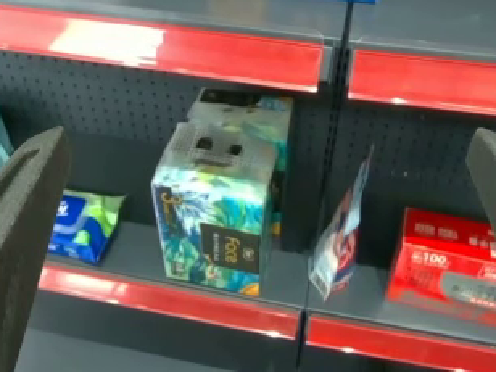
Q1. Determine whether the teal box at pixel (213, 174) is wider than 0.07m. True or false?
A1. True

Q2. How far is it from the teal box at pixel (213, 174) over to the red box at pixel (450, 269)? Roughly is fine.
A2. 0.31m

Q3. The teal box at pixel (213, 174) is how far from the camera? Roughly is fine.
A3. 0.61m

